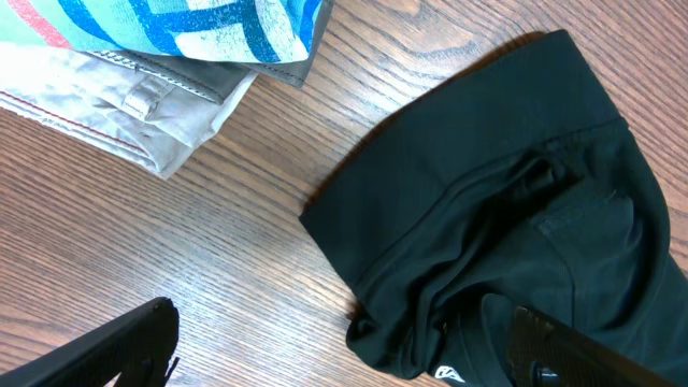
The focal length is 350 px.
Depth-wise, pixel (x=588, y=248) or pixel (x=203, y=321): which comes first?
Pixel (x=588, y=248)

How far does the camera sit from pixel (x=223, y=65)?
0.147 m

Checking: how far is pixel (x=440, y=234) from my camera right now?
0.212 m

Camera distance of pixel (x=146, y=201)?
0.206 m

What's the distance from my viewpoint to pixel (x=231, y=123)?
0.200 m

